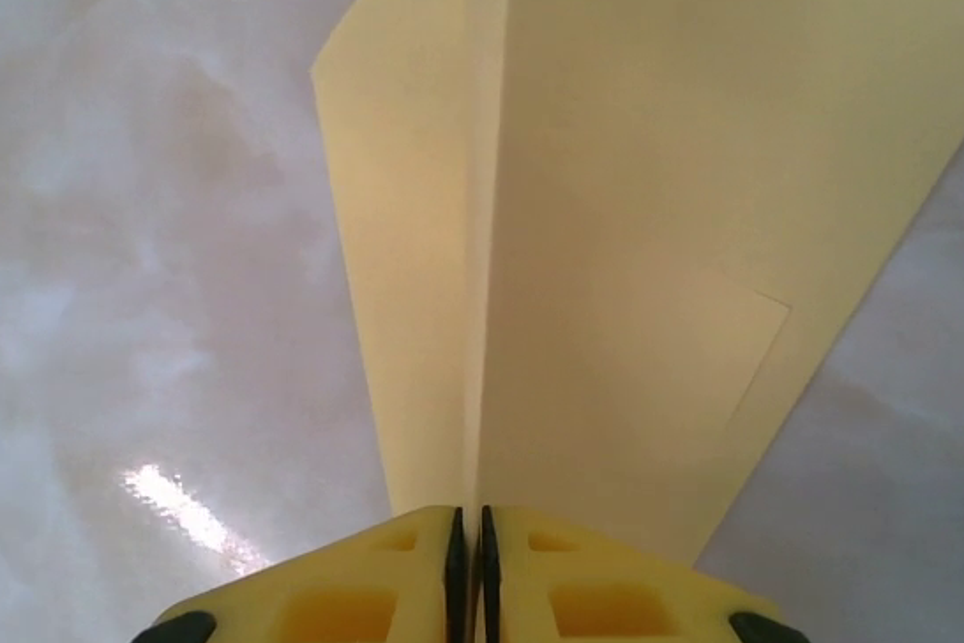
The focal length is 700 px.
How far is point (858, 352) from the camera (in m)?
0.101
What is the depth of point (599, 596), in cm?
7.0
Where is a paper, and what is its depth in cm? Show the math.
Location: (648, 200)
Opposite edges: (336, 204), (922, 204)
Span in pixels = 922 − 336 = 586 px
Physical span ≈ 9.2 cm
Distance = focal length × physical span ÷ span in pixels = 700 × 9.2 ÷ 586 = 11.0 cm
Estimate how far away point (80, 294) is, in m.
0.127
